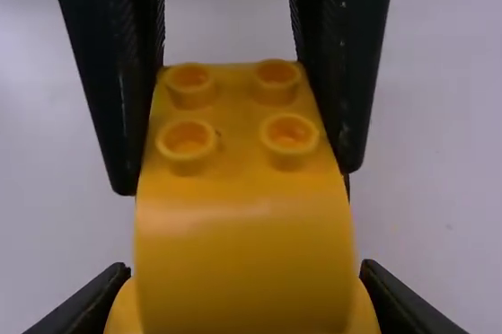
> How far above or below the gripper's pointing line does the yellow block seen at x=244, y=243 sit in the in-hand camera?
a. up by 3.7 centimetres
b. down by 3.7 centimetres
a. up by 3.7 centimetres
